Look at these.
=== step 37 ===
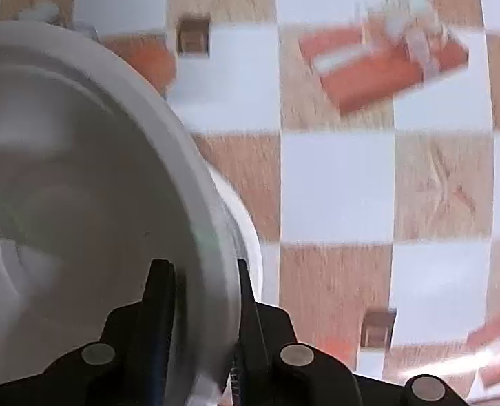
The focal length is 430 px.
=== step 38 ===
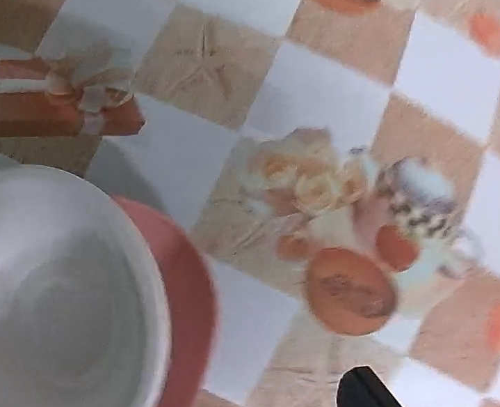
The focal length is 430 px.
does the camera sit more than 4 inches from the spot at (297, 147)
Yes.
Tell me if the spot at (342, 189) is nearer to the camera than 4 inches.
No.
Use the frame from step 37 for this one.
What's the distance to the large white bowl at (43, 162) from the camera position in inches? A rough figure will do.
5
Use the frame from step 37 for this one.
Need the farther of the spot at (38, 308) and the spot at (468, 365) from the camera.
spot at (468, 365)
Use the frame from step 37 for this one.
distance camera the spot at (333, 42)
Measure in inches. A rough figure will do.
9
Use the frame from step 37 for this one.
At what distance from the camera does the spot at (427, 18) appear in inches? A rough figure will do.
8
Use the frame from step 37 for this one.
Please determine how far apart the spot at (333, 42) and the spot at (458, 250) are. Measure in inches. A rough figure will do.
5
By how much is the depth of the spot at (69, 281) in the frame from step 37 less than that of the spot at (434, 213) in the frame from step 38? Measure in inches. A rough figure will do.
3
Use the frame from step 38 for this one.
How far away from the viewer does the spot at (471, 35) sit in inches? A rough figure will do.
9
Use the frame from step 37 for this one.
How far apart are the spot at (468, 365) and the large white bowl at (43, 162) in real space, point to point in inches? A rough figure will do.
10
